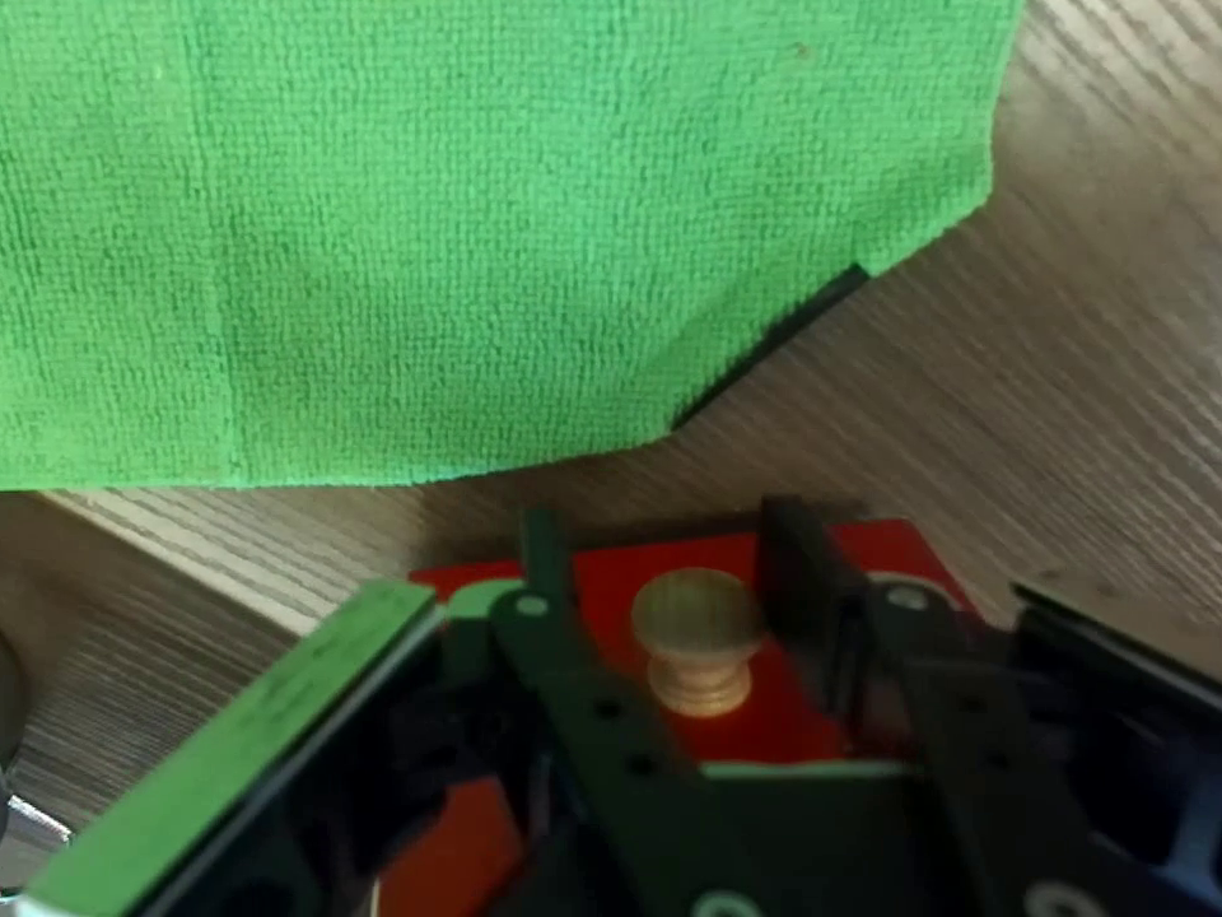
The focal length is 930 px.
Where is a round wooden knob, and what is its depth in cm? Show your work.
Position in the image: (696, 623)
Edges: (686, 568), (711, 718)
Size in pixels = √((711 − 686)² + (718 − 568)²) = 152 px
Physical size ≈ 2.9 cm
Depth = focal length × physical size ÷ size in pixels = 930 × 2.9 ÷ 152 = 17.7 cm
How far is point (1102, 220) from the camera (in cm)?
18.8
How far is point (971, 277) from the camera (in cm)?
19.4
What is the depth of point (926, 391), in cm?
20.7
